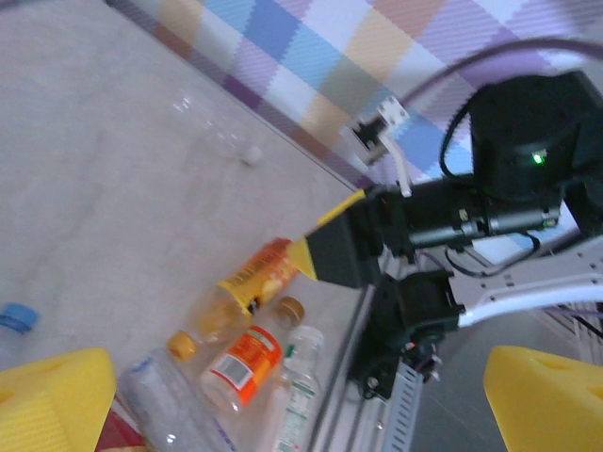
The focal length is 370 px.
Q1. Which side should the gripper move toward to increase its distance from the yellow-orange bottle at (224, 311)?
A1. right

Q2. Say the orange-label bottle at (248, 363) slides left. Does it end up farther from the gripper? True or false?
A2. true

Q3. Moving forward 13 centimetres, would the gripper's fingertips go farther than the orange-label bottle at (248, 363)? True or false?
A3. false

